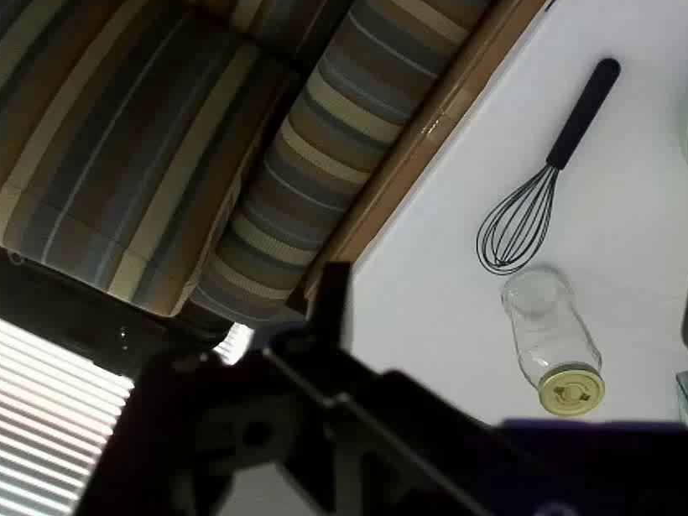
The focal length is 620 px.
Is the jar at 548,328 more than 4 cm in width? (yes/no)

Yes

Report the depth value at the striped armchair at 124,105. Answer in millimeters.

Looks like 707 mm.

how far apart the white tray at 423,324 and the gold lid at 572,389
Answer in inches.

Best guess: 9.4 in.

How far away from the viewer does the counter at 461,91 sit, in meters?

The camera is 0.690 m from the counter at 461,91.

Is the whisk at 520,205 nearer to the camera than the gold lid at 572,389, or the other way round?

The gold lid.

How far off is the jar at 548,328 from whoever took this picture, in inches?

Somewhere near 26.6 in.

